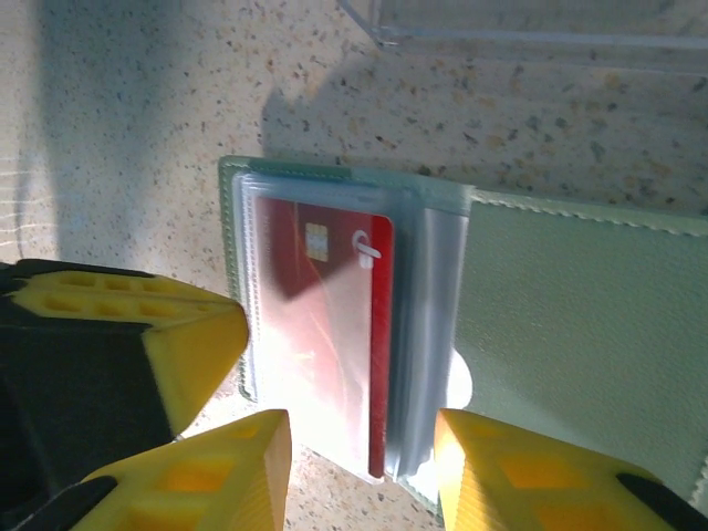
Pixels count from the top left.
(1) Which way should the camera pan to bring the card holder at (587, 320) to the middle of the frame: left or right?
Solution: Right.
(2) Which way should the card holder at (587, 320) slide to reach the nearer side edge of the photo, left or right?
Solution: Right.
